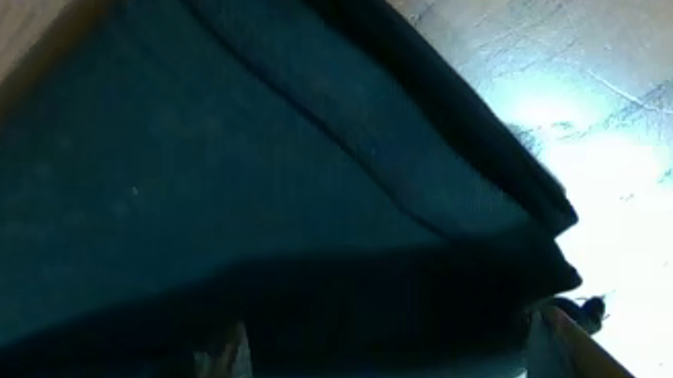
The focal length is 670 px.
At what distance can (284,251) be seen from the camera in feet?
0.615

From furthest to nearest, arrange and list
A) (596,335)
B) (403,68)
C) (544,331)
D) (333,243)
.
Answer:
(596,335), (333,243), (403,68), (544,331)

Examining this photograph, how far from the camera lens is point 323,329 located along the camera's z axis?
19.8 cm

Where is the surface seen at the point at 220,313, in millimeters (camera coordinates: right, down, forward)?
(-33, 35, 201)

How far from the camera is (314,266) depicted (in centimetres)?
18.9

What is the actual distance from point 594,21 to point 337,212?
3.20 inches

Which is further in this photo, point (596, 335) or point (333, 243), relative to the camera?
point (596, 335)

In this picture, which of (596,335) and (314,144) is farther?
(596,335)

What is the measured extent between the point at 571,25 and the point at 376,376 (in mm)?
114

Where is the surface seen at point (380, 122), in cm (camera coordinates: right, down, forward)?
(1.1, -1.6, 16.1)

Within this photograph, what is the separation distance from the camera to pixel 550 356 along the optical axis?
8.2 centimetres

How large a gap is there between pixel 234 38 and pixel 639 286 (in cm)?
13.6

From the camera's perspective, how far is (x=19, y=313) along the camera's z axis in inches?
8.07

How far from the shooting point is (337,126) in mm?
162

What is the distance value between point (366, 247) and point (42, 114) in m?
0.091

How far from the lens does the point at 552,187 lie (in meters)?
0.179

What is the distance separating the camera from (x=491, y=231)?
179 millimetres

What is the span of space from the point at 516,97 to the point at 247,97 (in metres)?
0.067

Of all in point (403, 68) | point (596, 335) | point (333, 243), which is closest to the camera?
point (403, 68)

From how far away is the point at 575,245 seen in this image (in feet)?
0.619

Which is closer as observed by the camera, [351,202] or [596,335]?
[351,202]

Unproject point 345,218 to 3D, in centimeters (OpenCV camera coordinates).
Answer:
(0.3, 0.8, 18.0)

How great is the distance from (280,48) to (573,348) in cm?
9.8
